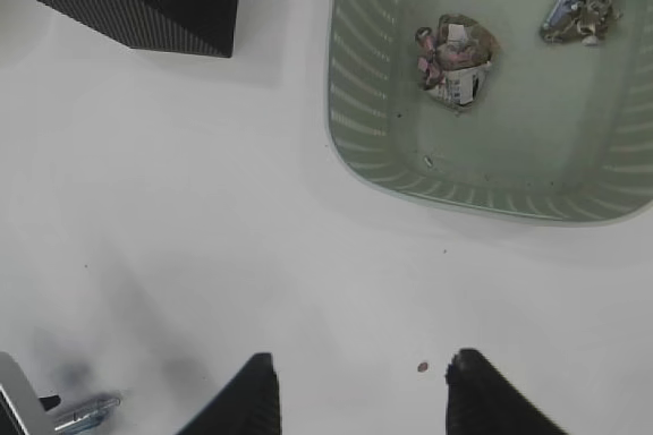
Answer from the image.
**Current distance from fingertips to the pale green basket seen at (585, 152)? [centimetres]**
23.9cm.

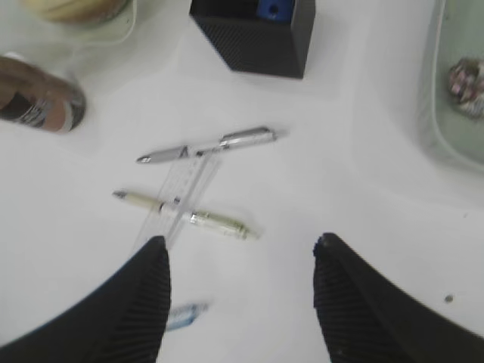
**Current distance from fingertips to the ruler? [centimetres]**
24.3cm.

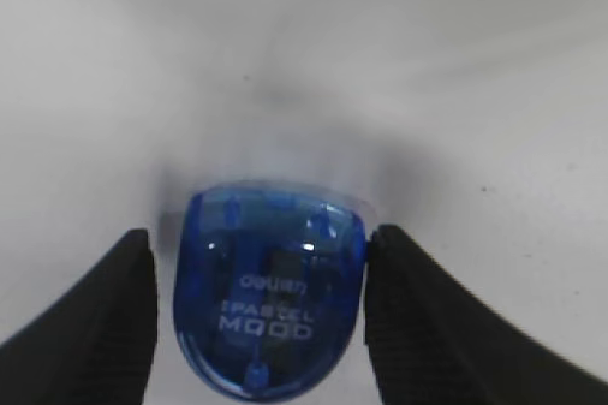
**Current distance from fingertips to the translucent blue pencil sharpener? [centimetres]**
0.7cm.

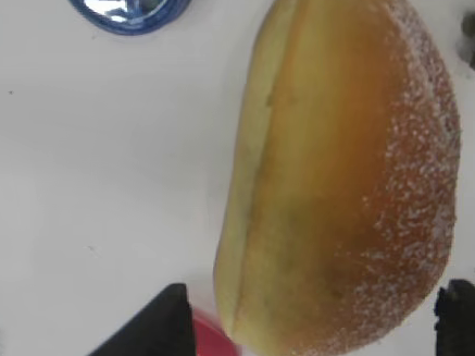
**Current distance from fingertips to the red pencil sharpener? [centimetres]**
9.4cm.

